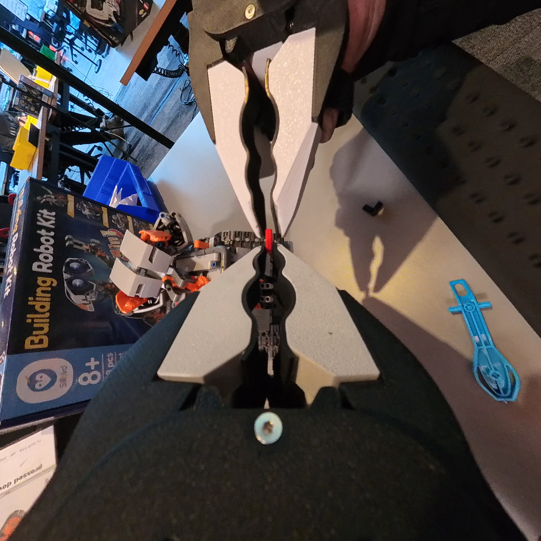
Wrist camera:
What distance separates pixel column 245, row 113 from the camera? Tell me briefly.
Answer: Somewhere near 13.3 cm.
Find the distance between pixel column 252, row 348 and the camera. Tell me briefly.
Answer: About 7.1 cm.
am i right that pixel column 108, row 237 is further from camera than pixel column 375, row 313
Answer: Yes.
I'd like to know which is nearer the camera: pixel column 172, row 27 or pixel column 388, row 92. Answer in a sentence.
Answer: That's pixel column 388, row 92.
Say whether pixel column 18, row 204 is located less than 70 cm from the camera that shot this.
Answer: Yes.
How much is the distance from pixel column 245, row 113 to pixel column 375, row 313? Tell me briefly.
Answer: Around 21.8 cm, point to point.
